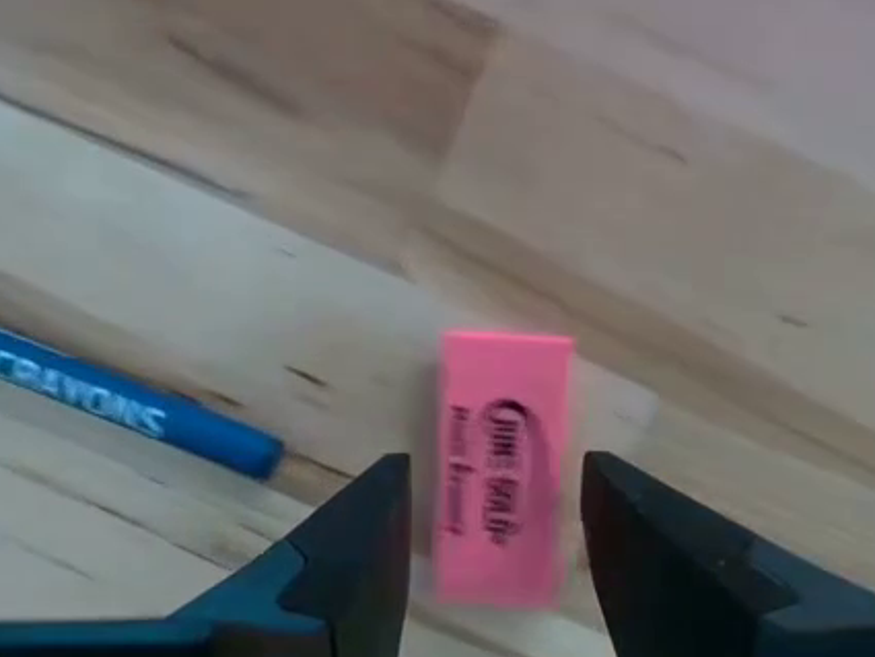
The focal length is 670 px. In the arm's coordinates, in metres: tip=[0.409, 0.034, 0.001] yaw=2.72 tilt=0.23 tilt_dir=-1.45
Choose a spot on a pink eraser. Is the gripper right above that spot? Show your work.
Pink eraser: pixel (499, 569)
Going straight down, the gripper lands at: (505, 479)
Gap right in the image ≈ -0.001 m
Gap up in the image ≈ -0.015 m
Image right, in the arm's axes = (cos(yaw), sin(yaw)) = (cos(2.72), sin(2.72)) = (-0.912, 0.409)
Image up, in the arm's axes = (-sin(yaw), cos(yaw)) = (-0.409, -0.912)
Move = gap right · image right + gap up · image up = -0.001 · (-0.912, 0.409) + (-0.015) · (-0.409, -0.912) = (0.007, 0.013) m
New position = tip + move = (0.409, 0.034) + (0.007, 0.013) = (0.416, 0.047) m
Length of the move = √(0.007² + 0.013²) = 0.015 m
Lined up (within 0.02 m)? 0.015 < 0.02, so yes
